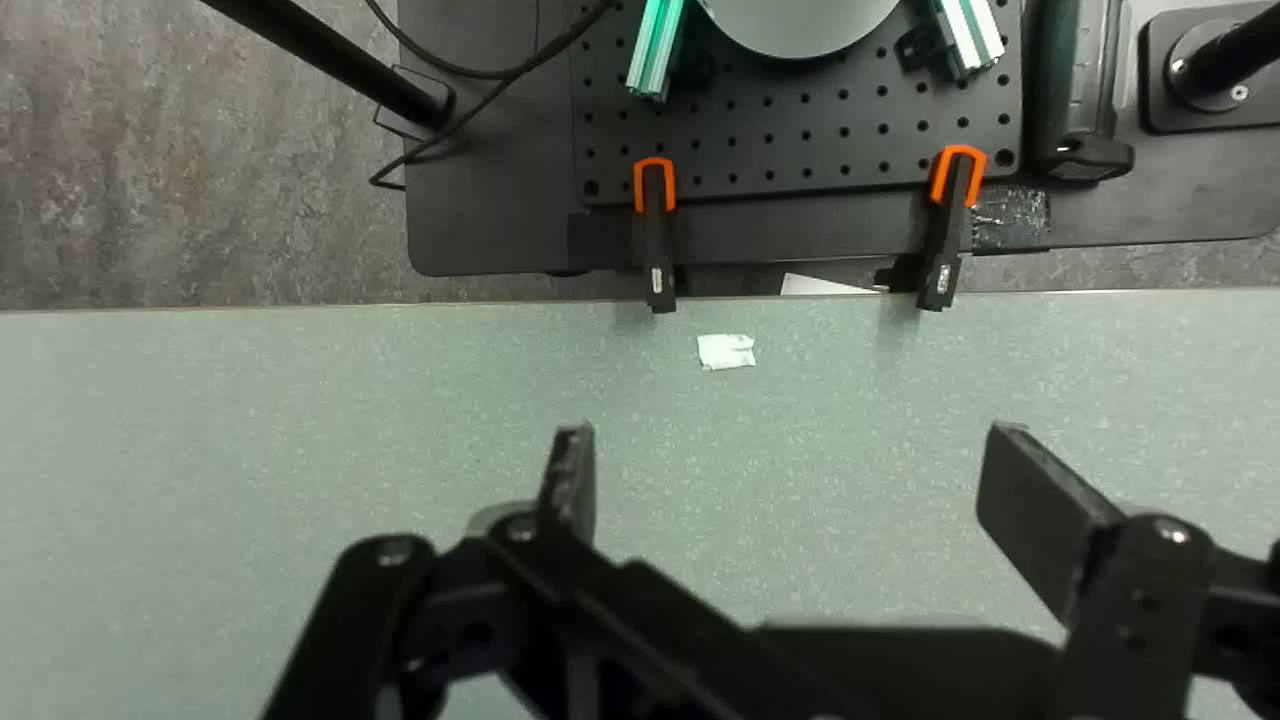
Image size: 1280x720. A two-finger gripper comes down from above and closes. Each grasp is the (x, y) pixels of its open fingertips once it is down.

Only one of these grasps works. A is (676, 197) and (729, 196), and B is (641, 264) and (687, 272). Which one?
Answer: B

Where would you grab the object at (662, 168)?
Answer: [[636, 238], [686, 232]]

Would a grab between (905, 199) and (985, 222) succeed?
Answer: Yes

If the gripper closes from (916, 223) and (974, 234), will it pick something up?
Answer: Yes

